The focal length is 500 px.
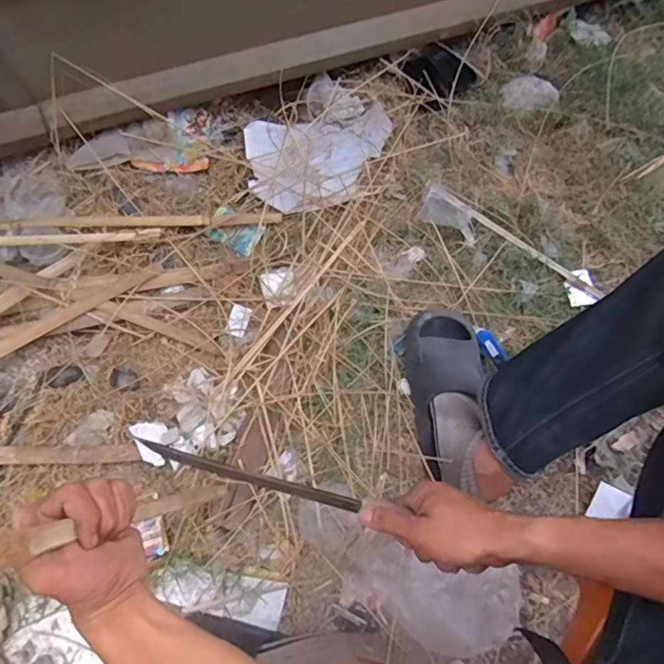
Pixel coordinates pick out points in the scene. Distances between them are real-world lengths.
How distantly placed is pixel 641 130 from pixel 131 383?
991mm

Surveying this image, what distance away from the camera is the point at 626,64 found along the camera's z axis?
3.191ft

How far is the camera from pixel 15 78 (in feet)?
2.567

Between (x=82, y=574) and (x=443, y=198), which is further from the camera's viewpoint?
(x=443, y=198)

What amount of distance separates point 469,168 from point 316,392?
50.5cm

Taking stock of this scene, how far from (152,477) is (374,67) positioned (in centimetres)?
85.4

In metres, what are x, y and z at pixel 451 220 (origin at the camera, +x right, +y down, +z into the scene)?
(0.207, -0.193, 0.867)

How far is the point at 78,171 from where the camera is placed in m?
0.886

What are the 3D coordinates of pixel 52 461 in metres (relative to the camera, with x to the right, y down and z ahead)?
(-0.419, 0.193, 0.752)

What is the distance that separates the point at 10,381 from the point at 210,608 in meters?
0.465

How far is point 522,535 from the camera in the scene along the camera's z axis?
0.429m

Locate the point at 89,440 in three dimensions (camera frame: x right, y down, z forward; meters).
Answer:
(-0.373, 0.167, 0.772)

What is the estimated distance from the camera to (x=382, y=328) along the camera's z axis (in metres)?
0.827

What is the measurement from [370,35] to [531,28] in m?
0.315

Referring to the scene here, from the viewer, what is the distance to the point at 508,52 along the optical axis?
3.211 feet

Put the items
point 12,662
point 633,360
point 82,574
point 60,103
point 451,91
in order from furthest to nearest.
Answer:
1. point 451,91
2. point 60,103
3. point 12,662
4. point 633,360
5. point 82,574

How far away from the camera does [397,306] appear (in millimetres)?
833

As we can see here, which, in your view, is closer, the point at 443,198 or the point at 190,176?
the point at 443,198

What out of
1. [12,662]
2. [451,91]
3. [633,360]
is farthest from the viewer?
[451,91]

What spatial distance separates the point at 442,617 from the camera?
64.4 centimetres

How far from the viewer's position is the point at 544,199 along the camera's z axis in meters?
0.900

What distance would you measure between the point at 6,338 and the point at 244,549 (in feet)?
1.578

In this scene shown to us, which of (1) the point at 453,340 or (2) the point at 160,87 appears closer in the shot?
(1) the point at 453,340
